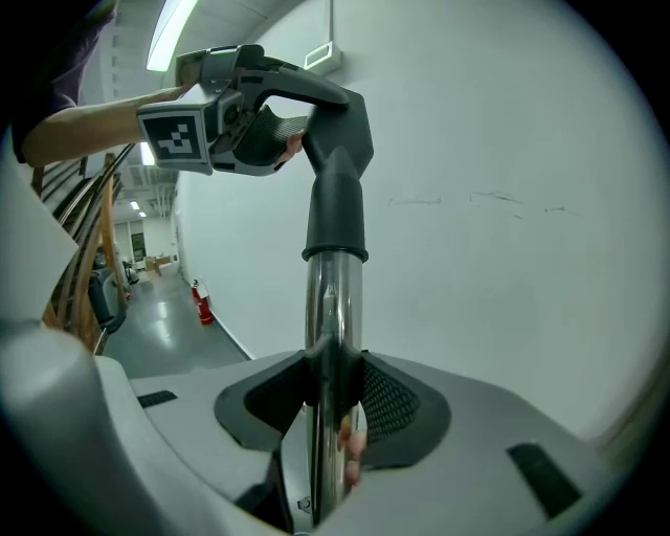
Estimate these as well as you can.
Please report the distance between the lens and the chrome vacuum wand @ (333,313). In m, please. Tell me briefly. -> It's about 0.090 m away.
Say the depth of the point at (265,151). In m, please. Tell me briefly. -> Close to 0.120 m.
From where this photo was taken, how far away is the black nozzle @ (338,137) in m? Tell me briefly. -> Approximately 0.121 m.
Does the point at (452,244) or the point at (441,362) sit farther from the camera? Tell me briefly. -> The point at (441,362) sits farther back.
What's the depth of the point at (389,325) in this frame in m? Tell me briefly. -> It's roughly 0.309 m from the lens.
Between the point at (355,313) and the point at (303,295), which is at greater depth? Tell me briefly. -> Probably the point at (303,295).
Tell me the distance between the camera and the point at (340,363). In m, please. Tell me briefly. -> The point at (340,363) sits about 0.084 m away.
